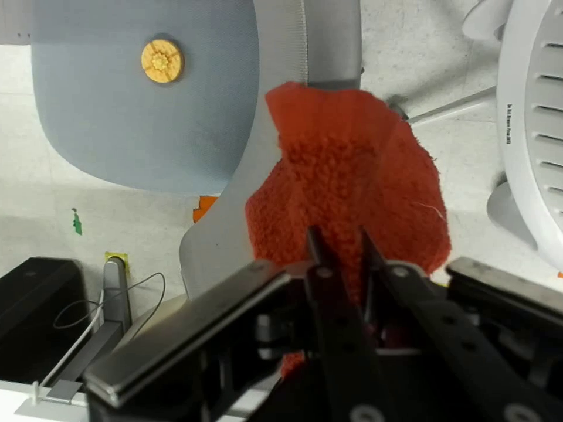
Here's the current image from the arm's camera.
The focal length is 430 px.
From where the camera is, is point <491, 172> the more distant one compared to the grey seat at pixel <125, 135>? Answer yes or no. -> Yes
